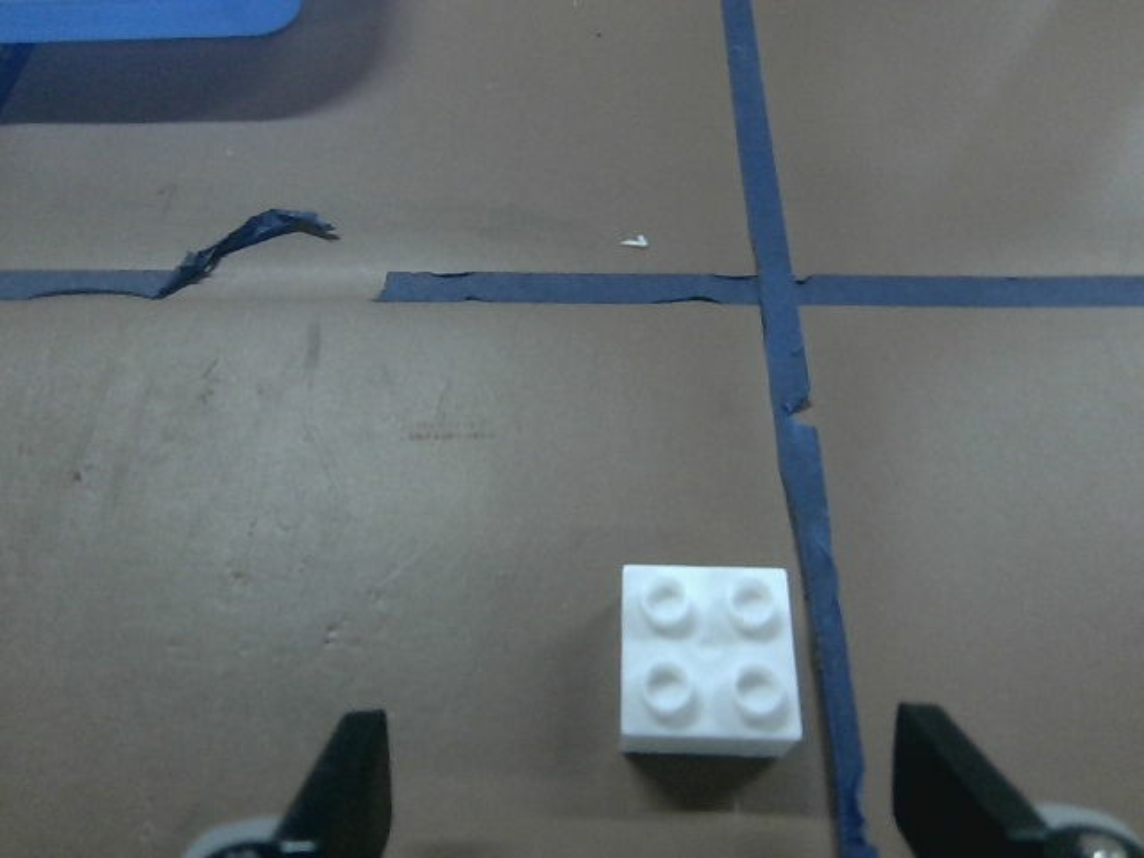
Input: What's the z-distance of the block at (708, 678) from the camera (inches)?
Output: roughly 5.9 in
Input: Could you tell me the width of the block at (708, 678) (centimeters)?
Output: roughly 3.1 cm
